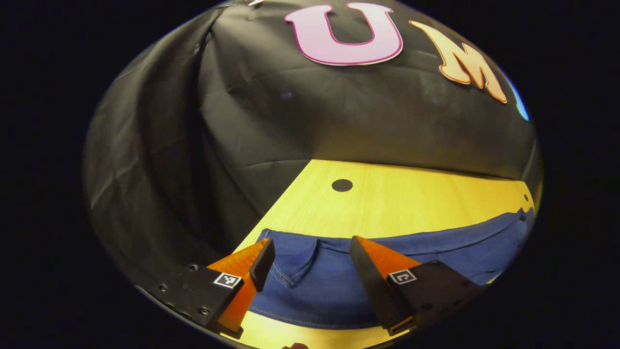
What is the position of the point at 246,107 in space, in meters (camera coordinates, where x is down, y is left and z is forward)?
(-0.309, 0.247, 0.513)

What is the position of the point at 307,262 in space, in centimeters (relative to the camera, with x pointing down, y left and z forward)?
(15.2, 0.4, 20.8)

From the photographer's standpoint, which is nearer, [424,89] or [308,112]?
[424,89]

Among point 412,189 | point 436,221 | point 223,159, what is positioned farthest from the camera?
point 223,159

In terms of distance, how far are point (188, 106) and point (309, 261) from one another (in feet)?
2.354

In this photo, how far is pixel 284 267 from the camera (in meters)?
0.205

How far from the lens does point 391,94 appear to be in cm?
33.3

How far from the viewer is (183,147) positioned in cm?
43.6

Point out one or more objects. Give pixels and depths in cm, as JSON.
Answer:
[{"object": "jeans", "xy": [429, 244], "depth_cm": 18.0}, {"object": "wooden table", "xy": [411, 193], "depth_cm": 30.1}]

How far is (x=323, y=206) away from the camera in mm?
317

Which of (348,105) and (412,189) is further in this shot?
(348,105)

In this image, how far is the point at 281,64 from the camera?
37.1 centimetres

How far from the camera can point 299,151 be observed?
0.572 m

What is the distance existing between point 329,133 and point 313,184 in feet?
0.722

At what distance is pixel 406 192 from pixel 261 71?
61.5 cm

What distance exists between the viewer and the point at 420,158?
41.5 centimetres

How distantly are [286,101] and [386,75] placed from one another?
335mm

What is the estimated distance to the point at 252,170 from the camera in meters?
0.661
